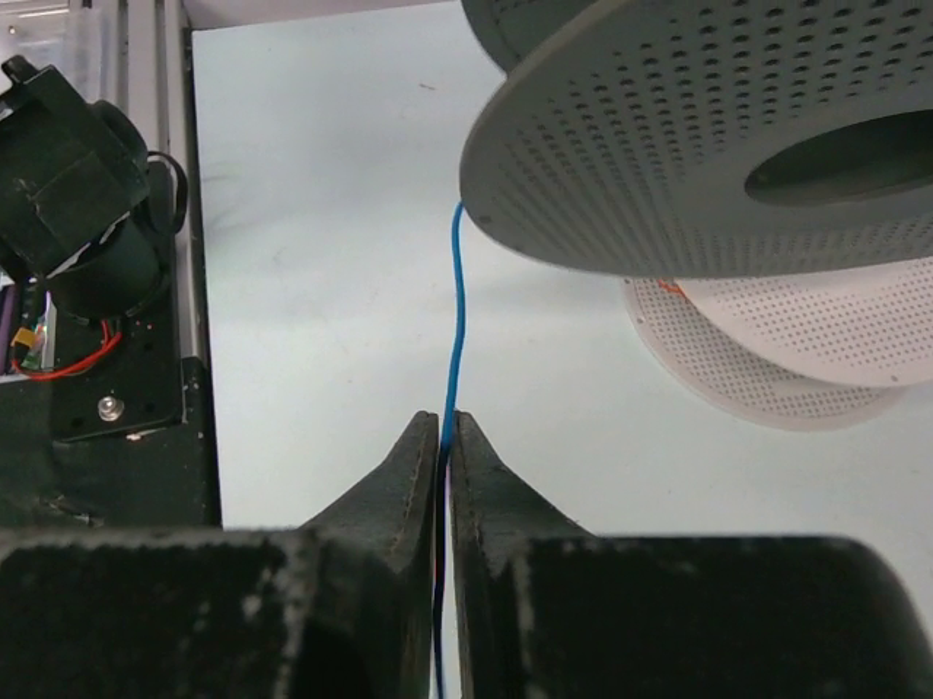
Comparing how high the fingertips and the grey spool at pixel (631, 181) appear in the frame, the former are lower.
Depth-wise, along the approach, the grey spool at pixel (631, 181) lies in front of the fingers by 5.2 cm.
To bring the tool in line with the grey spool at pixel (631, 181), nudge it right.
